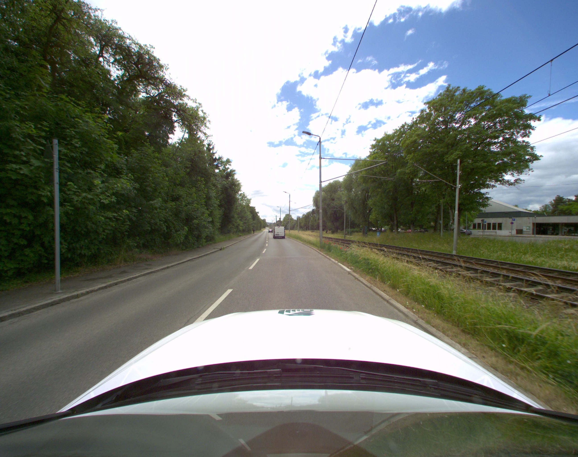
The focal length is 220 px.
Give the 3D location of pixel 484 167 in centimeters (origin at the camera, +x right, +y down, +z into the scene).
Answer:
(1771, -542, 2003)

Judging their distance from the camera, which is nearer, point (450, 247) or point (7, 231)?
point (7, 231)

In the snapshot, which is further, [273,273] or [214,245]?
[214,245]

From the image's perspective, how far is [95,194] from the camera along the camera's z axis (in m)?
6.71

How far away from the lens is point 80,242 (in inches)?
278

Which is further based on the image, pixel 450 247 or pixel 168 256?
pixel 450 247

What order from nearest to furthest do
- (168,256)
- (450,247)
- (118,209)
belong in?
(118,209), (168,256), (450,247)

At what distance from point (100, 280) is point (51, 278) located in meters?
1.31

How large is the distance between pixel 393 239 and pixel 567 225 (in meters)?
47.0

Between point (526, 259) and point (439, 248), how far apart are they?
676cm

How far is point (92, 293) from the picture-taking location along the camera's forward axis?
5.51 m

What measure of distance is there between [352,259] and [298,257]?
3373mm

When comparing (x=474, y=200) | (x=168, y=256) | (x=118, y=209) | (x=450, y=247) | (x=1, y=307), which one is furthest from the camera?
(x=474, y=200)

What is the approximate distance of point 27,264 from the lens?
571cm

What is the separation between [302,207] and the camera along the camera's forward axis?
1711 inches

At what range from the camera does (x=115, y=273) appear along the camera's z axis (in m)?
7.25

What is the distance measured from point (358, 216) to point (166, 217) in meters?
46.1

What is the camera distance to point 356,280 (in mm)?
6293

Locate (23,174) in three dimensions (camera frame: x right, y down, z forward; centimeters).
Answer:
(-735, -141, 591)

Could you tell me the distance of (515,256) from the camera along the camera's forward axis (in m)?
15.0

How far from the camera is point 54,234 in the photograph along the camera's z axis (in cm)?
622

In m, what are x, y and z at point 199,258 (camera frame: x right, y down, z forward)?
(-5.25, 1.72, 12.08)

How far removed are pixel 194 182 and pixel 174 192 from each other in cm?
379
